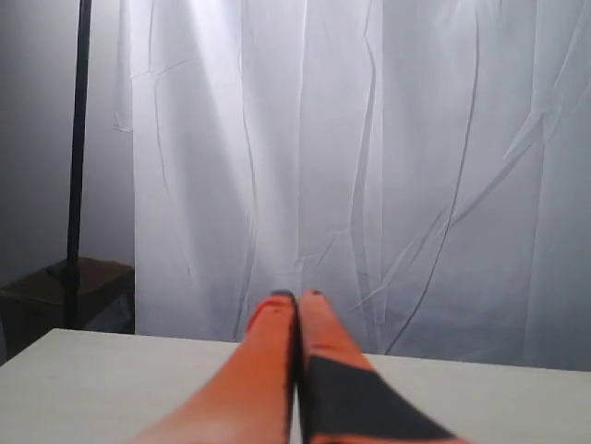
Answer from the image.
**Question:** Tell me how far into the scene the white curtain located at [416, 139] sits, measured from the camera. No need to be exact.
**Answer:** approx. 787 millimetres

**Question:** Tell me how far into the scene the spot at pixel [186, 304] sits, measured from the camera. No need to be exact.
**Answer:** approx. 852 millimetres

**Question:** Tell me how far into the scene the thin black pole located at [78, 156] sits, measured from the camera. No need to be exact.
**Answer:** approx. 789 millimetres

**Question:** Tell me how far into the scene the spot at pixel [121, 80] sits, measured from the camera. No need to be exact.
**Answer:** approx. 805 millimetres

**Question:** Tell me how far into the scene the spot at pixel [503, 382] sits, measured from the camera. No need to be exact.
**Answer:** approx. 655 millimetres

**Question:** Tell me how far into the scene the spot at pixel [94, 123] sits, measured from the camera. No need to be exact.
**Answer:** approx. 872 millimetres

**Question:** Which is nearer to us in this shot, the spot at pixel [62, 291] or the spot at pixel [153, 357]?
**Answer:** the spot at pixel [153, 357]

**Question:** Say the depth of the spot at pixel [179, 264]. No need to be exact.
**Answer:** approx. 843 millimetres

